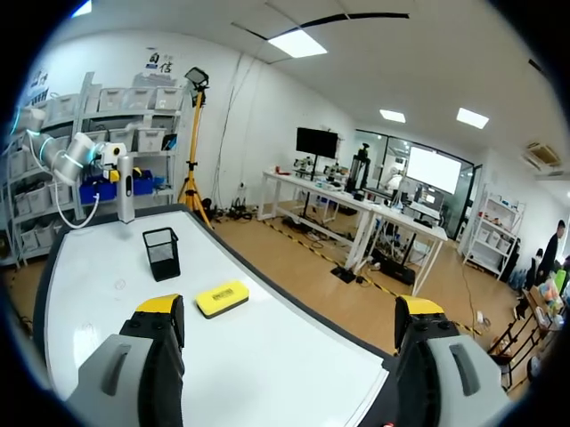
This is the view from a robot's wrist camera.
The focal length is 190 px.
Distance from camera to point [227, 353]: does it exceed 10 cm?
yes
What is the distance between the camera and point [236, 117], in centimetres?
248.9 cm, roughly.
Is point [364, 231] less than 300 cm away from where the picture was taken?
yes
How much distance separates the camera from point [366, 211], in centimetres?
The camera is 167.6 cm from point [366, 211].
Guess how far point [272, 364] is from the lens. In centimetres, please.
I'd say 23.5 cm.
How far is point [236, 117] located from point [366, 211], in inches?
About 89.3 in, straight-line.
